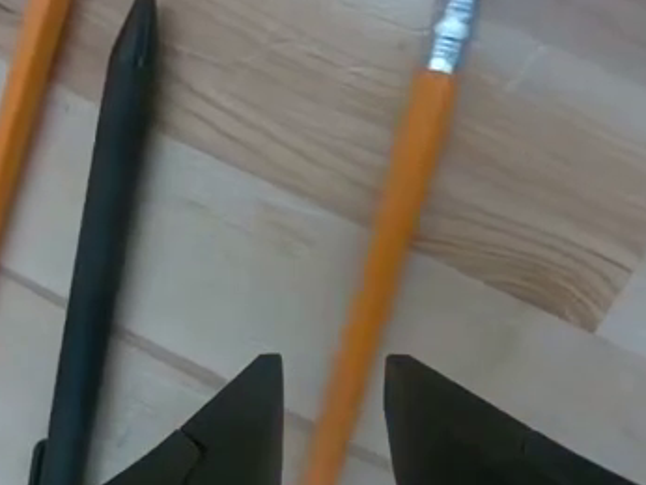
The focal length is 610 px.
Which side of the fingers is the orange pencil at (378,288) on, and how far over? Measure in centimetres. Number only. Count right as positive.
+0.9
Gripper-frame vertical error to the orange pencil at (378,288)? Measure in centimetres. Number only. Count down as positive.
-1.0
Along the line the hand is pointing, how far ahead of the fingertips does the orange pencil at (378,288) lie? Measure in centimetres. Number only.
1.5
